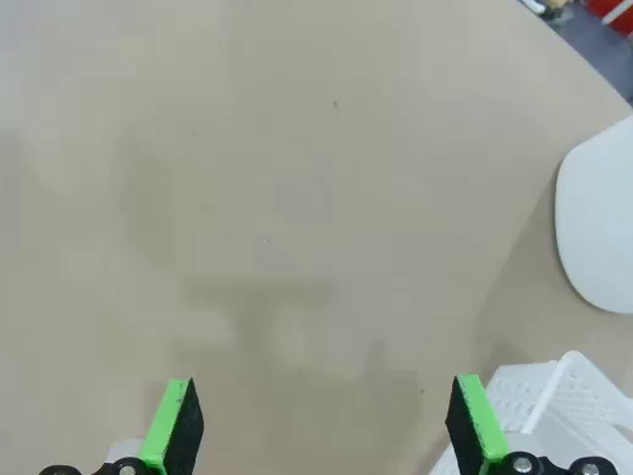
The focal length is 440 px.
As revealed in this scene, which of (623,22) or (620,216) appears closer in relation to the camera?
(620,216)

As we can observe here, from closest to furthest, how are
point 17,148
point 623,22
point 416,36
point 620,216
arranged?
point 620,216 < point 17,148 < point 416,36 < point 623,22

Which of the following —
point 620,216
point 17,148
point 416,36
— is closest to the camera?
point 620,216

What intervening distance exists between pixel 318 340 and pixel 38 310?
0.166m

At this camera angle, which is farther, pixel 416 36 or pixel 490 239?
pixel 416 36

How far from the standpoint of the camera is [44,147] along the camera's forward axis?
9.45 inches

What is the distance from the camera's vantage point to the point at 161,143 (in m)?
0.252

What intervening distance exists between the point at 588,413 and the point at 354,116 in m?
0.237

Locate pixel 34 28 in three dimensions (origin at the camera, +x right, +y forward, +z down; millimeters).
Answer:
(-206, 253, -155)

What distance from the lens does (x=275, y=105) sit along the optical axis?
267 millimetres

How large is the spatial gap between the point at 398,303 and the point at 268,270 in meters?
0.079

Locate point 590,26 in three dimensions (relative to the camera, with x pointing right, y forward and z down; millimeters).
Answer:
(1208, 1558, -970)

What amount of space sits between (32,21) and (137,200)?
0.178 meters

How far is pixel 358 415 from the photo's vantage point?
0.787ft

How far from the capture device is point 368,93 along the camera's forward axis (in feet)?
0.915

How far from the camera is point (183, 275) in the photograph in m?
0.240

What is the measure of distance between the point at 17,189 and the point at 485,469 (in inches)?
11.08

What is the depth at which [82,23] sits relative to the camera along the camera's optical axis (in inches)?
10.19

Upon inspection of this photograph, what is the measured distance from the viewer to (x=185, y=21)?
270 mm

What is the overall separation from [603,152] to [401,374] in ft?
0.626

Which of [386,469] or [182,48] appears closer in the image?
[386,469]

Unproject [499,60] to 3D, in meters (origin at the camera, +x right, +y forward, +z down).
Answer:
(0.139, 0.304, -0.139)

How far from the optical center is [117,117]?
9.87 inches
